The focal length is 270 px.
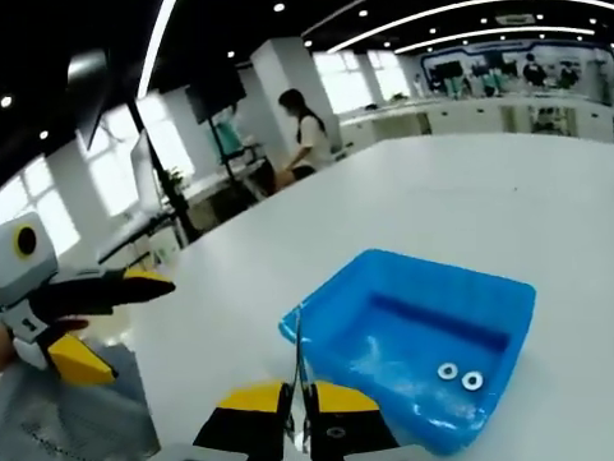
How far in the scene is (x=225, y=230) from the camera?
27.40 inches

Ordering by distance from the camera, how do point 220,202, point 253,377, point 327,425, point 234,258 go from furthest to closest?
point 220,202, point 234,258, point 253,377, point 327,425

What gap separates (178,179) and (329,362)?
3174 mm

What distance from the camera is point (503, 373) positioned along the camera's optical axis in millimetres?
101

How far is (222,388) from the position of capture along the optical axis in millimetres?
219

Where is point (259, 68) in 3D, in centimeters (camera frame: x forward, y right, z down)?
(385.1, -74.5, -271.1)

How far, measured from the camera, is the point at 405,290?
0.24 meters

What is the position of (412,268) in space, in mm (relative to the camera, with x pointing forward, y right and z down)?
(220, 92, 32)

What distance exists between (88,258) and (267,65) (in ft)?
13.45

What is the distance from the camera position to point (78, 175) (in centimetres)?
291.6

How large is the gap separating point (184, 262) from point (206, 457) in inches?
23.75

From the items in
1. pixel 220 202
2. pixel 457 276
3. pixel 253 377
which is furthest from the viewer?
pixel 220 202

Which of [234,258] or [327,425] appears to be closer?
[327,425]

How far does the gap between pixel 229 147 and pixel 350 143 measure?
200.2 centimetres

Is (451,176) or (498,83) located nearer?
(451,176)

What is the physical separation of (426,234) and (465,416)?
0.26 metres

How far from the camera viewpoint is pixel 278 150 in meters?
4.70

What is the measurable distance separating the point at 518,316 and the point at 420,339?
87mm

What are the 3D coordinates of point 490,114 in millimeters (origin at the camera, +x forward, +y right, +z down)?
(1854, 1656, -1081)

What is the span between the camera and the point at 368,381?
13.8 cm

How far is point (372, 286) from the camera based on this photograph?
0.26 meters

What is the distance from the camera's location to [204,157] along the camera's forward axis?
13.548ft

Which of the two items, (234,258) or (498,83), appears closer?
(234,258)
